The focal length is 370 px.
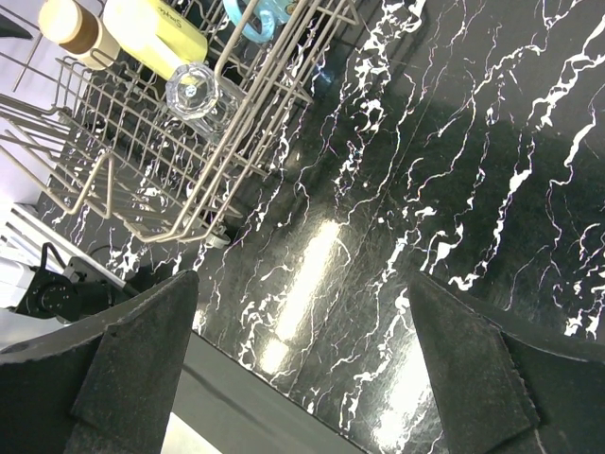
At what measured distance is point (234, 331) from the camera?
51.5 centimetres

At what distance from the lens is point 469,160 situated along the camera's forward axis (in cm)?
42.2

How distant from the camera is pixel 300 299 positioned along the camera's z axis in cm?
48.4

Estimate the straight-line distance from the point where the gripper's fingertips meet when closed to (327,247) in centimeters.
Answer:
32.8

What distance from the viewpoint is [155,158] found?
59.4 centimetres

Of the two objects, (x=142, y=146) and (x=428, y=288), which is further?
(x=142, y=146)

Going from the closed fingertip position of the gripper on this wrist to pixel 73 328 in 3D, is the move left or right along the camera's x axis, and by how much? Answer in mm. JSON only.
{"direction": "left", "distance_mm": 55}

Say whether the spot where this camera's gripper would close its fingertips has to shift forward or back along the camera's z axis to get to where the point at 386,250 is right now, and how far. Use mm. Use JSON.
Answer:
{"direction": "forward", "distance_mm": 299}

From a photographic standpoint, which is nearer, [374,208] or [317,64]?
[374,208]

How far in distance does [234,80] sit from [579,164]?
0.45 m

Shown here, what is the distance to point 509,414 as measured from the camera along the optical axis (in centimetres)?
7.7

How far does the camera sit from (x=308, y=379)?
470 mm

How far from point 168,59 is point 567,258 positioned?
1.670 ft

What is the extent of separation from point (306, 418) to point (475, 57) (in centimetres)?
48.3

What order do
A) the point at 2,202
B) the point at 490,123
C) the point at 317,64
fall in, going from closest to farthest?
1. the point at 490,123
2. the point at 317,64
3. the point at 2,202

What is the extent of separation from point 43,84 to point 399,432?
0.76m

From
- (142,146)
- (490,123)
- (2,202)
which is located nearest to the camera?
(490,123)

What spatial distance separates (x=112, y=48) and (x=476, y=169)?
0.56 meters

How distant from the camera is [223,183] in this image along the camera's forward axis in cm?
54.3

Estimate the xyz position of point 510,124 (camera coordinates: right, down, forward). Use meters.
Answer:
(0.228, -0.119, 0.409)

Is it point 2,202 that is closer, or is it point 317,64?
point 317,64

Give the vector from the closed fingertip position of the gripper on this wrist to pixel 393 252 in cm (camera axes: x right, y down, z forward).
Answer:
(10.7, 0.6, 29.5)

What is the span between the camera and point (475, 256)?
1.348 feet

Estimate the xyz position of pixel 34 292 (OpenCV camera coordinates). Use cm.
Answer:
(-35.2, 8.0, 47.4)

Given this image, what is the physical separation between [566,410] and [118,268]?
65.1 centimetres

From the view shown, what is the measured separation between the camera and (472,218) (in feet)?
1.36

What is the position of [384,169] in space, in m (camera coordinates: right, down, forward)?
(0.096, -0.076, 0.458)
